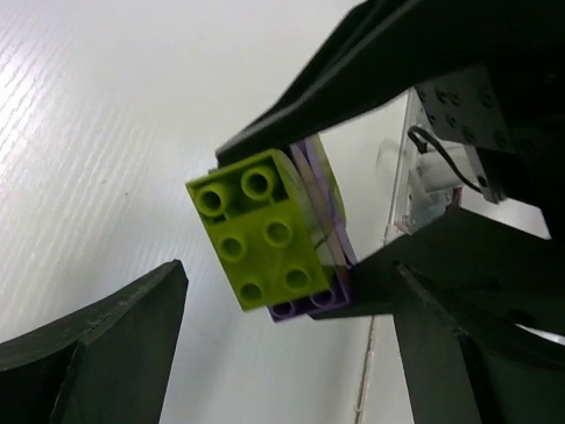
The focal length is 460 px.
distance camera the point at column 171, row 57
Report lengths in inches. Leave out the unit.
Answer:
12.9
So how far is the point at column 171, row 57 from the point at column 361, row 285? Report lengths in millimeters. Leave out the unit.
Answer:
236
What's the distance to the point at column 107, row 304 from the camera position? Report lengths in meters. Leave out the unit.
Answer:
0.107
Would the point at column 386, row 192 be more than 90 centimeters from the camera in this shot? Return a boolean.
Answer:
false
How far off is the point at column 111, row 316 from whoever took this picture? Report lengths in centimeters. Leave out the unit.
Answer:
9.9
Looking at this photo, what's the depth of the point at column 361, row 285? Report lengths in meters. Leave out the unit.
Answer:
0.171
